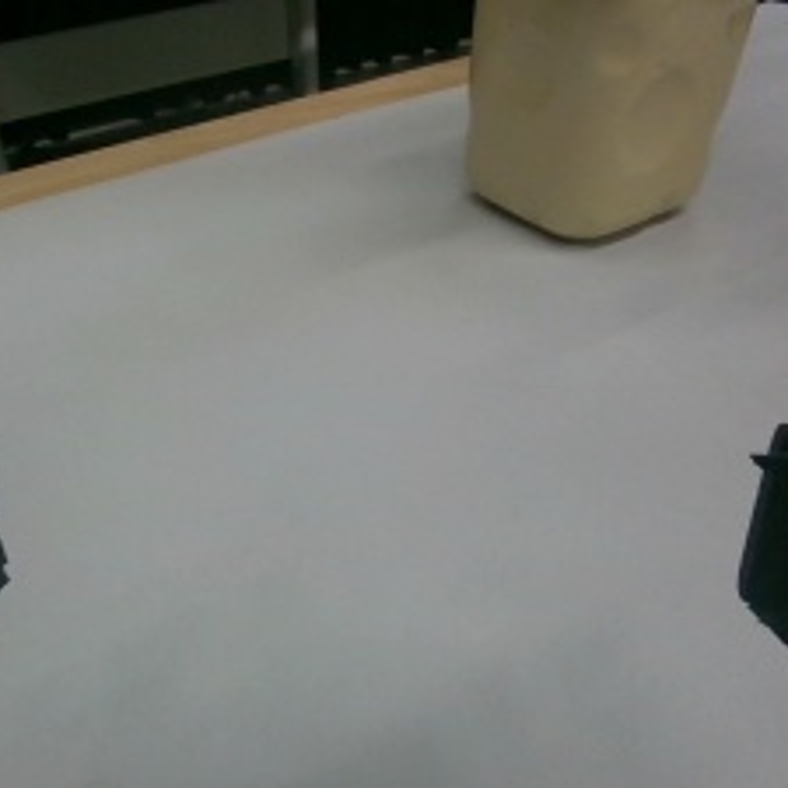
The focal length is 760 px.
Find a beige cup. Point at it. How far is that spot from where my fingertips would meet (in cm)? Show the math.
Where the fingertips would meet: pixel (362, 471), depth ≈ 11.4 cm
Beige cup: pixel (604, 106), depth ≈ 27.3 cm
Forward = object depth − fingertip depth = 27.3 − 11.4 = 15.9 cm
Right of the fingertips ≈ 10.1 cm
Down from the fingertips ≈ -12.1 cm
Distance = √(forward² + right² + down²) = √(15.9² + 10.1² + (-12.1)²) = 22.4 cm
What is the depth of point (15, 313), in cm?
30.0
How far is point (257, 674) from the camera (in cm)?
17.7
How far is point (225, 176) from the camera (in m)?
0.390
